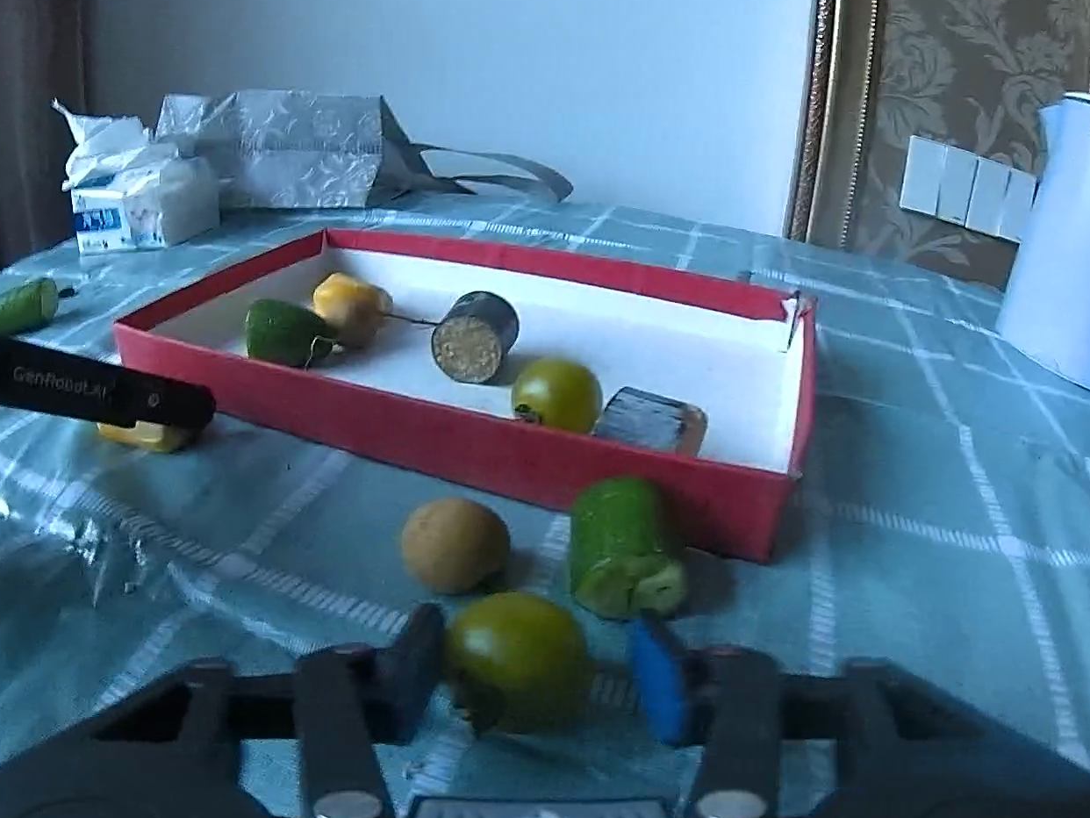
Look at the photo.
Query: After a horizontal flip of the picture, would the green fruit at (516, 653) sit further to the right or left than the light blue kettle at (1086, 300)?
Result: Right
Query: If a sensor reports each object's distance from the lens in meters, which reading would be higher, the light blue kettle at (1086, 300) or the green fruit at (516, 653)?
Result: The light blue kettle
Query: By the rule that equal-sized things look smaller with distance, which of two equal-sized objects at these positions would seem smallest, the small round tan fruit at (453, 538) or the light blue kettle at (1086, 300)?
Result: The light blue kettle
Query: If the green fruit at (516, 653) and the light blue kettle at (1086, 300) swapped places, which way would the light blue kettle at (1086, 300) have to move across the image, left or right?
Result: Left
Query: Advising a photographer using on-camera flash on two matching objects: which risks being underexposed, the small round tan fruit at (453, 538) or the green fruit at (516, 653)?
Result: The small round tan fruit
